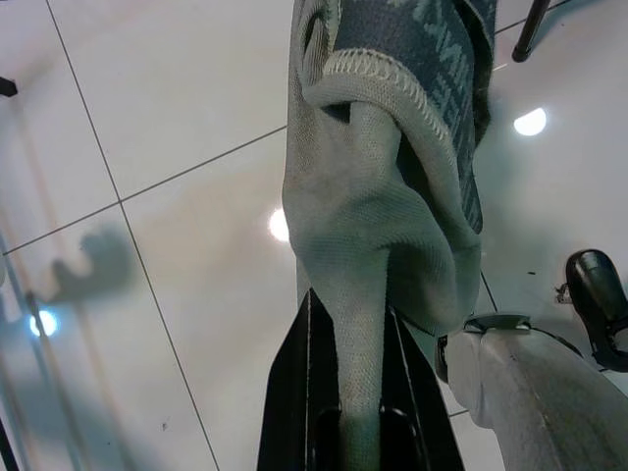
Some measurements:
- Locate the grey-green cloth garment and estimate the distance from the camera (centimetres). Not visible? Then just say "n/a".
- (378,226), 7.7 cm
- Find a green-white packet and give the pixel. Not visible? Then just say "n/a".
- n/a
